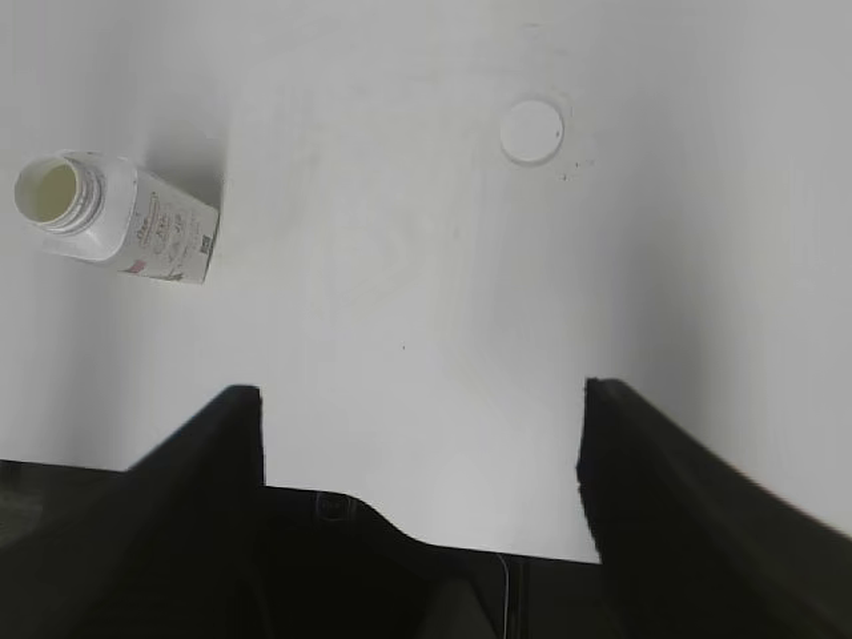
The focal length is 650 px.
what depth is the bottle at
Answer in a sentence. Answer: The scene depth at the bottle is 34.4 cm.
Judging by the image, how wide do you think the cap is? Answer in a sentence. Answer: The cap has a width of 3.9 cm.
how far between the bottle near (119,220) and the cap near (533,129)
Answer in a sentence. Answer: The 3D distance between the bottle and the cap comes to 24.5 cm.
